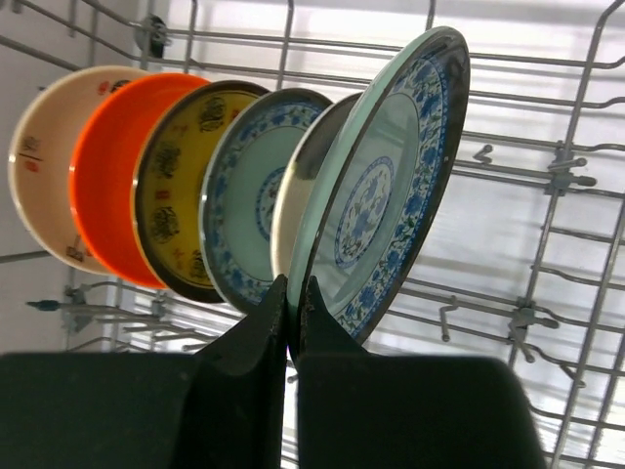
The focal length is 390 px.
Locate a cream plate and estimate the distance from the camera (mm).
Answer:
(39, 166), 243 mm

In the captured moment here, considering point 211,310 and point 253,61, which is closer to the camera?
point 253,61

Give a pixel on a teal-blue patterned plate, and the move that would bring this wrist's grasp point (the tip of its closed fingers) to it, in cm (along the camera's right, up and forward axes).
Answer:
(244, 195), offset (-3.5, 4.2, 8.2)

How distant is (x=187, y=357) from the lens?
0.034 m

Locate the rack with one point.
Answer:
[547, 176]

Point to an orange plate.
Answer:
[107, 186]

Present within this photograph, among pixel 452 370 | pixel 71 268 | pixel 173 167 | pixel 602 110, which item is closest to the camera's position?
pixel 452 370

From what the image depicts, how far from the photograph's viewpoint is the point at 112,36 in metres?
0.324

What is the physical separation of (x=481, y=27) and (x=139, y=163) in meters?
0.272

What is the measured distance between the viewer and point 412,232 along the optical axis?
23.3 cm

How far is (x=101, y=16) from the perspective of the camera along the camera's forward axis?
31.0 centimetres

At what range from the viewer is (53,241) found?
0.252 metres

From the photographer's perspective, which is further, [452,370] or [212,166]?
[212,166]

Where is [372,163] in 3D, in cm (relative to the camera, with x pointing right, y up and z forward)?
(2.7, 3.4, 17.6)

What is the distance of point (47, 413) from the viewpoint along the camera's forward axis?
3.1 centimetres

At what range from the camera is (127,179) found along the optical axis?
24.7 centimetres

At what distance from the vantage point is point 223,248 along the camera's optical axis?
0.727ft

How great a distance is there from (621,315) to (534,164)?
13.4 centimetres

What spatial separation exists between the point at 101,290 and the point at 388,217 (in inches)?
11.51

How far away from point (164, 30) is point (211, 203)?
0.236 meters

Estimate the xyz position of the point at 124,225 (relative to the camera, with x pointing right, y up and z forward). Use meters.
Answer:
(-0.123, 0.008, 0.250)
